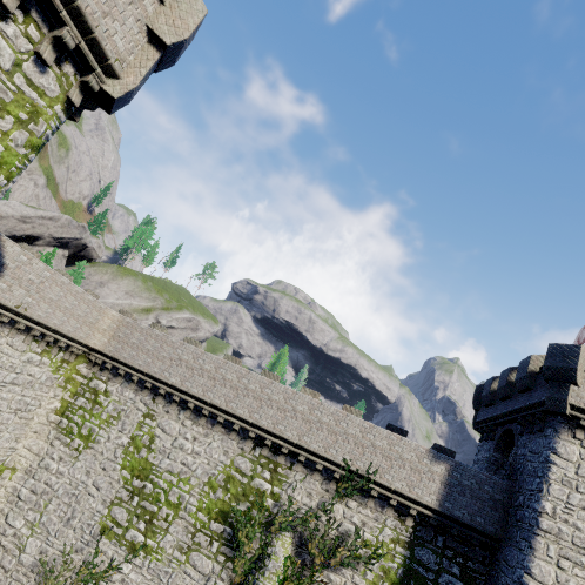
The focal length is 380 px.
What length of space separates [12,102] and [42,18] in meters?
1.82

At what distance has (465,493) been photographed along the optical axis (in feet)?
57.7

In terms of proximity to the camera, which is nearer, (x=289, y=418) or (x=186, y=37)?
(x=186, y=37)

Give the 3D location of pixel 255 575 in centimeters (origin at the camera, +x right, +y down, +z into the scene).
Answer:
(-179, 1365, 1711)

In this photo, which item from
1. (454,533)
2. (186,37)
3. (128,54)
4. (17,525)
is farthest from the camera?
(17,525)

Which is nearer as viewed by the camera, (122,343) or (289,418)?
(289,418)

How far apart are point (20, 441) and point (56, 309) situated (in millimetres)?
8169

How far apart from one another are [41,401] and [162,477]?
851 centimetres

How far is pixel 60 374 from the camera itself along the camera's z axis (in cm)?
2217

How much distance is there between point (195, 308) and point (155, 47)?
6467 cm

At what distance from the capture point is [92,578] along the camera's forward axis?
59.6 ft

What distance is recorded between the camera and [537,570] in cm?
1407

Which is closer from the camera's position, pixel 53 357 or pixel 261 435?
pixel 261 435

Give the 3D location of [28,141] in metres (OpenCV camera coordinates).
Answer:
(-5.78, -3.26, 8.55)

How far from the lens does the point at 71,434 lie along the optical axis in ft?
70.6

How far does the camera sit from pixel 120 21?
30.6 feet

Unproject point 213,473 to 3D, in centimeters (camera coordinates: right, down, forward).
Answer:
(-431, 992, 1971)

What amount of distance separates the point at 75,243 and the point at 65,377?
1749 inches

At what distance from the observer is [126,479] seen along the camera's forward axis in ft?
65.8

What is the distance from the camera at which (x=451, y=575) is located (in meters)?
16.6

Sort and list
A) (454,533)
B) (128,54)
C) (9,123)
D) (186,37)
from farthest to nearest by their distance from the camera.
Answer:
(454,533), (186,37), (128,54), (9,123)

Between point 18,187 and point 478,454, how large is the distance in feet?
271

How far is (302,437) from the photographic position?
64.1 ft
